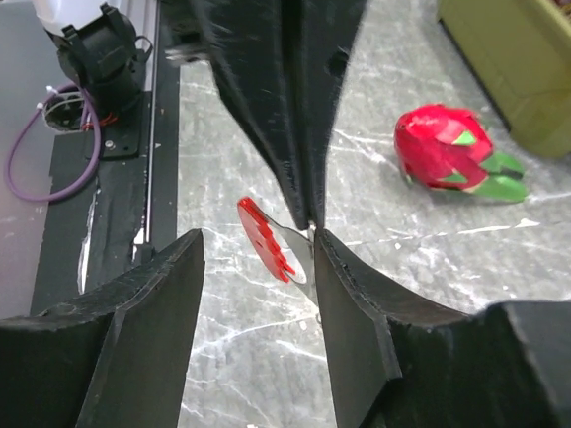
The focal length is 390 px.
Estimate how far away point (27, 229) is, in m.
0.458
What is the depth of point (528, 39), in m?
0.442
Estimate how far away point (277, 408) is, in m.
0.369
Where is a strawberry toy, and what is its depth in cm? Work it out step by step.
Pixel: (442, 146)
Edge pixels: (456, 189), (470, 110)
Size in pixels = sqrt((470 - 456)^2 + (189 - 110)^2) = 80 px
Real size ≈ 9.0 cm
Depth = focal length * real size / size in pixels = 390 * 9.0 / 80 = 43.9 cm
